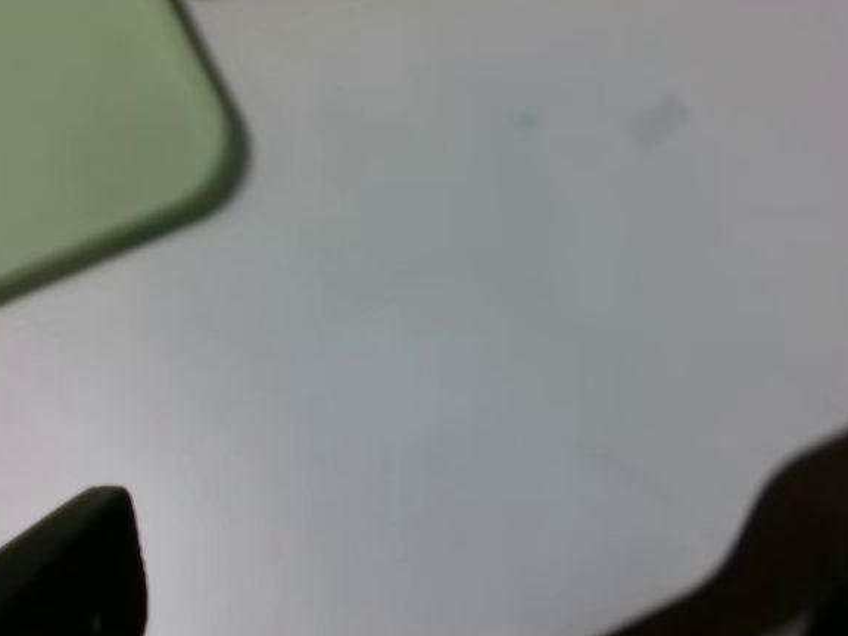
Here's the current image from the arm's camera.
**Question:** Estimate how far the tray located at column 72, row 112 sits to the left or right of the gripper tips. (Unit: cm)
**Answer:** 15.1 centimeters to the left, more or less.

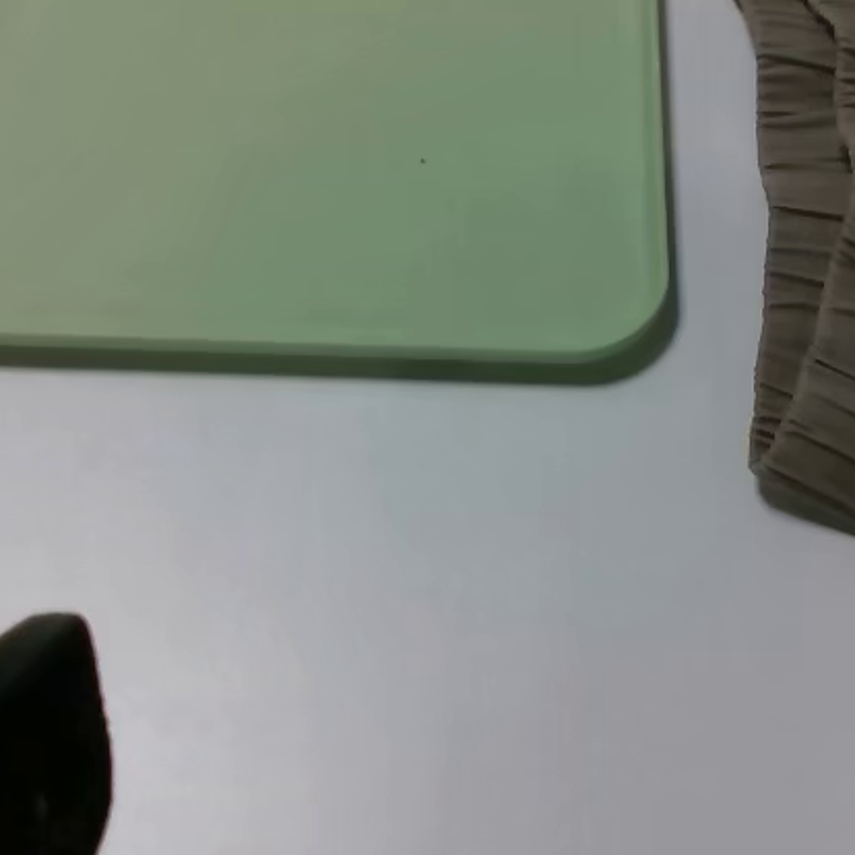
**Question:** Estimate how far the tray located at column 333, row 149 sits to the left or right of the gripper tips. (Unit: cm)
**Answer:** 7.7 centimeters to the left, more or less.

